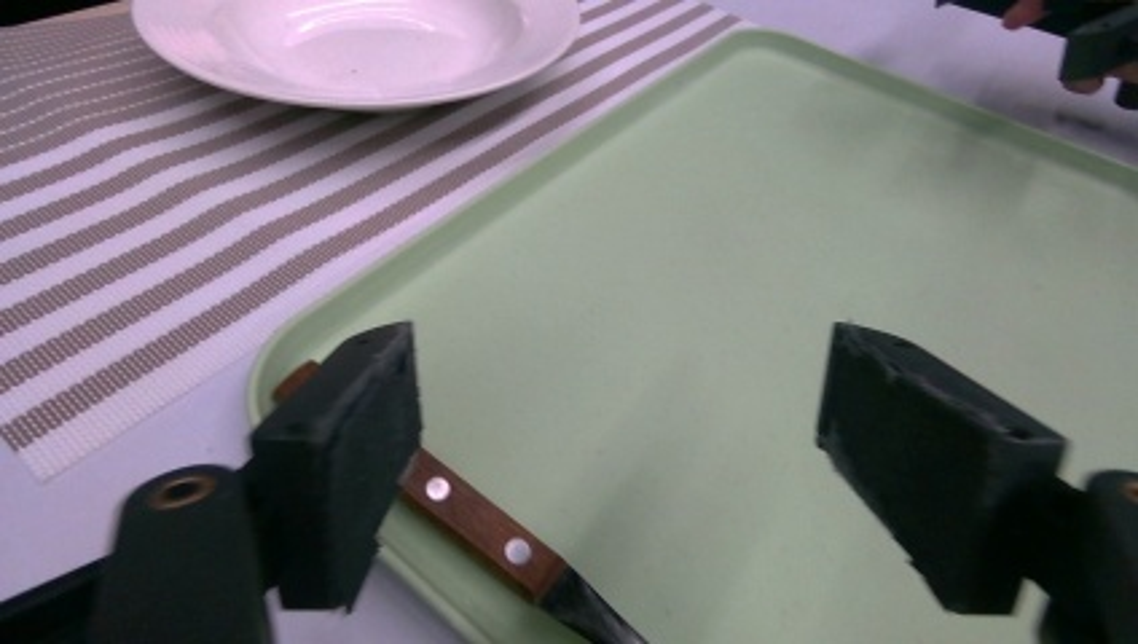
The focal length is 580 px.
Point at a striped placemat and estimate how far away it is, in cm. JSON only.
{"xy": [202, 202], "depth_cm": 23.6}
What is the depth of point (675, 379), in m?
0.20
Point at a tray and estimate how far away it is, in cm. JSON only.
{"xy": [787, 197], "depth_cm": 27.2}
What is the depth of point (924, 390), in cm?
7.5
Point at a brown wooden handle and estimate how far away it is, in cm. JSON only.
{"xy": [441, 495], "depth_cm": 15.3}
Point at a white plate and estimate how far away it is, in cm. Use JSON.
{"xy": [352, 55], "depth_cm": 31.4}
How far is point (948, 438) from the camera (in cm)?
7.1
